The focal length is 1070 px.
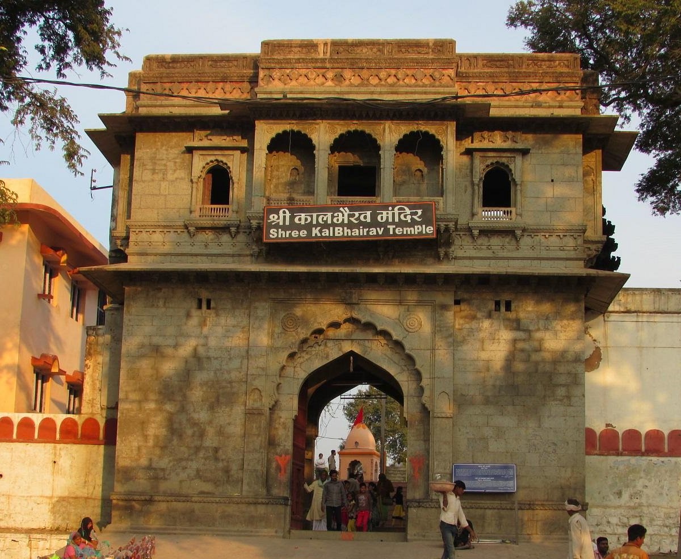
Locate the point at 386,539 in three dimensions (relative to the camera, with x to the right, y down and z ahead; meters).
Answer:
(0.95, 5.32, 22.00)

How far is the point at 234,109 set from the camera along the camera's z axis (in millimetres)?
23438

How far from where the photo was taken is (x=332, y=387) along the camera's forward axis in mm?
28703

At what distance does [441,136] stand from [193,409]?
789 cm

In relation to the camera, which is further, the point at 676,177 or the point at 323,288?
the point at 676,177

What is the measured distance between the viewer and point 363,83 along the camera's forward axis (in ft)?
77.2

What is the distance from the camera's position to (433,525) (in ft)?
71.4

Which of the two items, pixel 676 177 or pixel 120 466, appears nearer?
pixel 120 466

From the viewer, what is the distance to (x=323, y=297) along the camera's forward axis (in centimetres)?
2314

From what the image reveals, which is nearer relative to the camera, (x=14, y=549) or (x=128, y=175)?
(x=14, y=549)

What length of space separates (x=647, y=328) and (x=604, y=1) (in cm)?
834

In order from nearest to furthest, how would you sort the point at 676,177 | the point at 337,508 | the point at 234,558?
the point at 234,558
the point at 337,508
the point at 676,177

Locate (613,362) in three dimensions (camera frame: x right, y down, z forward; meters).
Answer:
(6.11, 1.87, 24.08)

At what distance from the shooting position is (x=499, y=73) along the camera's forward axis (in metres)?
23.9

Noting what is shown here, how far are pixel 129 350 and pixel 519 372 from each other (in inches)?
330

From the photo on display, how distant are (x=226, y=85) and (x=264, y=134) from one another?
177 centimetres

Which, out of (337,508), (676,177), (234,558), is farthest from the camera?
(676,177)

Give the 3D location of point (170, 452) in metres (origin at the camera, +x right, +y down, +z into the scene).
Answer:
(-3.58, 3.63, 22.59)

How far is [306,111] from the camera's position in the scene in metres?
23.3

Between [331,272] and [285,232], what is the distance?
1.30 metres

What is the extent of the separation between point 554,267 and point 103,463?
10.9 meters

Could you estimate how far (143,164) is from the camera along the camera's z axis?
24.2 meters

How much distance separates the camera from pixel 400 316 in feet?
75.3
